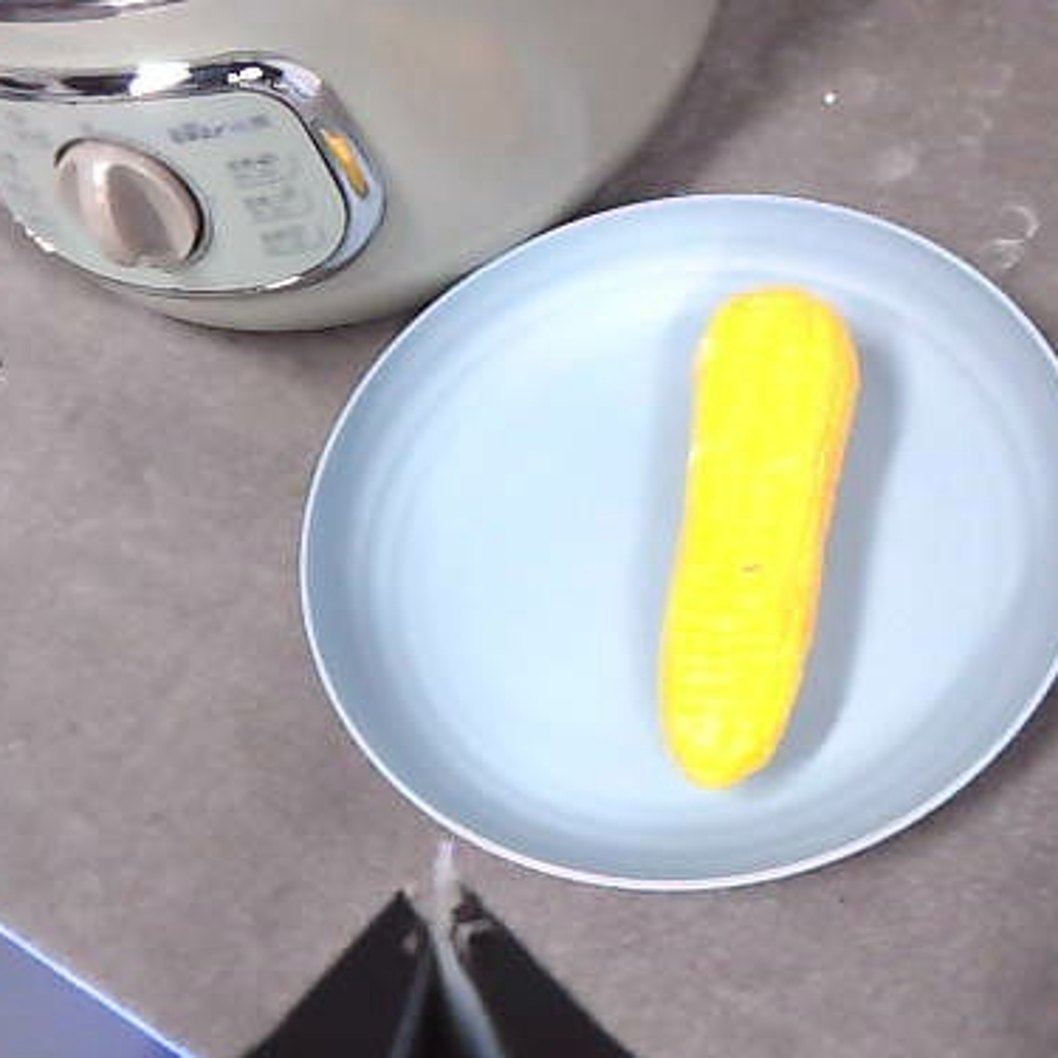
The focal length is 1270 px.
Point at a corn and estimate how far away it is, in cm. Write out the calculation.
Pixel: (754, 534)
Edge pixels: (726, 788), (786, 290)
Apparent size = sqrt((786 - 726)**2 + (788 - 290)**2) = 502 px
Physical size ~ 12.9 cm
Depth = focal length * physical size / apparent size = 1270 * 12.9 / 502 = 32.6 cm
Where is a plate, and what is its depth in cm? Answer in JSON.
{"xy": [444, 540], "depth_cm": 36.3}
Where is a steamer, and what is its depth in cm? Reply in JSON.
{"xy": [444, 117], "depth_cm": 32.7}
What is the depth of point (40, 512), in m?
0.414
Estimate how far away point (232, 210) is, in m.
0.334
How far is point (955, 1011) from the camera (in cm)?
28.4
